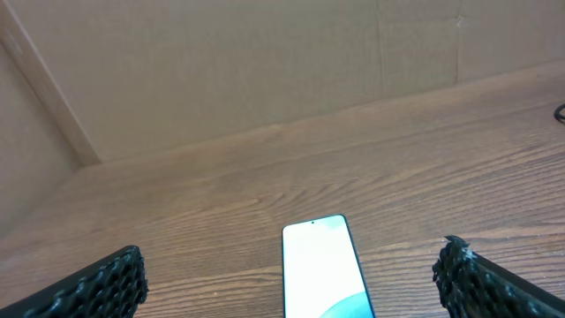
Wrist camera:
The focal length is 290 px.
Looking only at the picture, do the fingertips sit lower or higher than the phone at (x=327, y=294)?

Higher

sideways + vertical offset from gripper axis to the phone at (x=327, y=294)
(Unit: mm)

Right 39 millimeters, down 144 millimeters

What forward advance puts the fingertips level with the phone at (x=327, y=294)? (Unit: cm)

10.2 centimeters

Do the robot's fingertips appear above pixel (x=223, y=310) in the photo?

Yes

